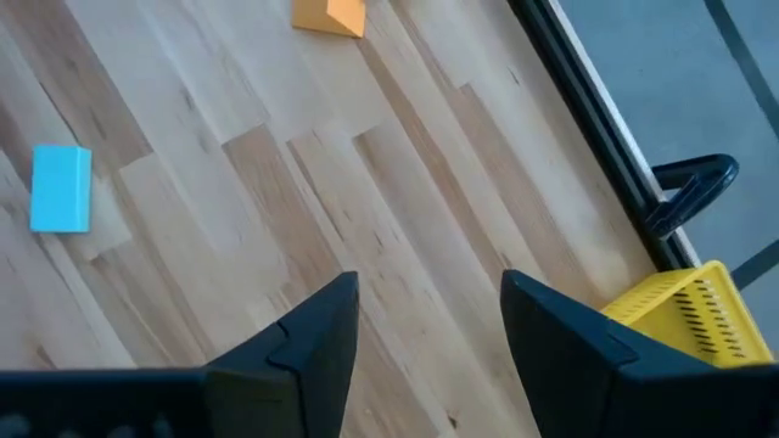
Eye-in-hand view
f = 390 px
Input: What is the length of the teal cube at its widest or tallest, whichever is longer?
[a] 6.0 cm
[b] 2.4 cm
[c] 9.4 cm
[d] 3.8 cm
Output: a
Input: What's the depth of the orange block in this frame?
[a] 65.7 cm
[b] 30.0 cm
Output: b
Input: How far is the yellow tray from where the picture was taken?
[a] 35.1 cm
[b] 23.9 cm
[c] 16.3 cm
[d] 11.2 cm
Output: a
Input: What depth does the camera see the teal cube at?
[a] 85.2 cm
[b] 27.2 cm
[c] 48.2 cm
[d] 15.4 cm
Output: b
